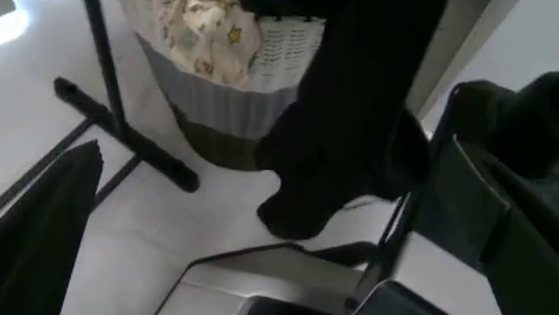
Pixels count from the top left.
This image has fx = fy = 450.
Query: Is pixel [152, 254] nearer the camera than pixel [239, 55] is? (yes/no)
Result: no
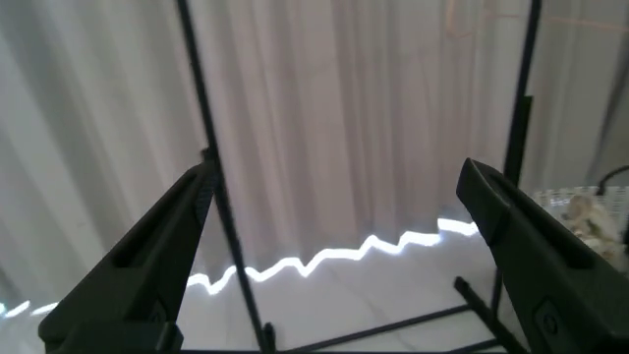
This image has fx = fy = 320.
Query: Is pixel [215, 271] nearer the camera than pixel [43, 28] is? (yes/no)
Result: no
